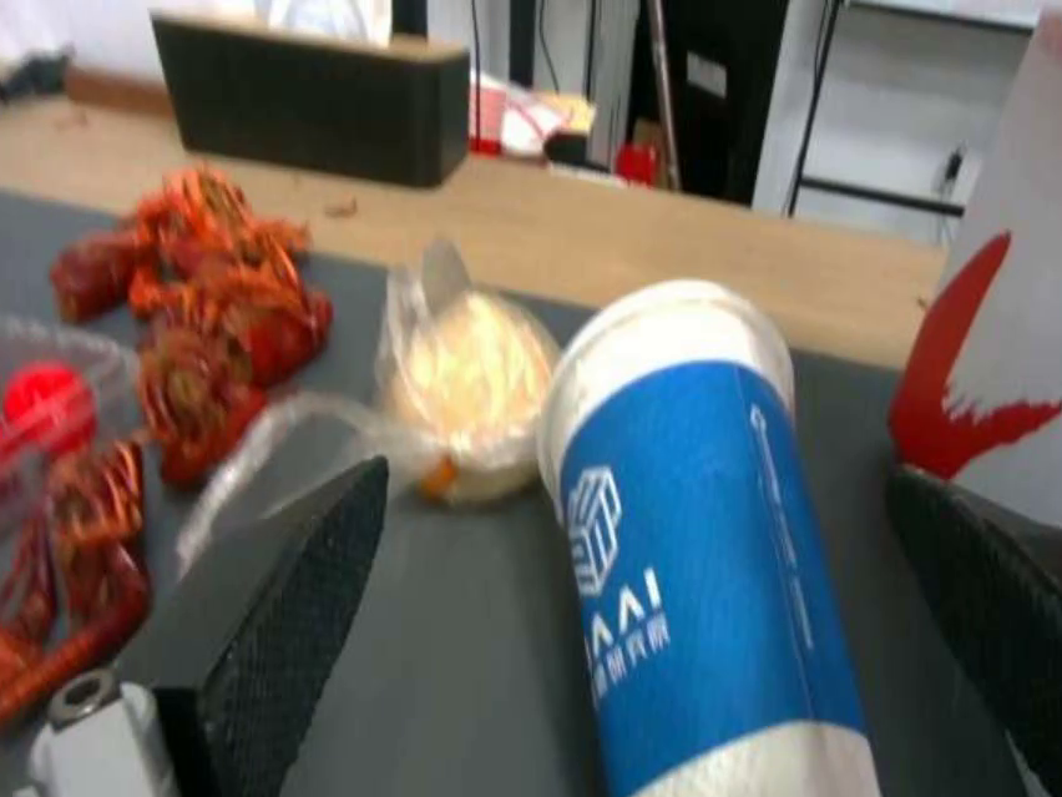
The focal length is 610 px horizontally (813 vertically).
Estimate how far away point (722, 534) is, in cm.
15.6
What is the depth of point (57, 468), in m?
0.210
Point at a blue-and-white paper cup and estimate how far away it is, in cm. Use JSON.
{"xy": [699, 561], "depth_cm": 15.3}
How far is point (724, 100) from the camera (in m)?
2.211
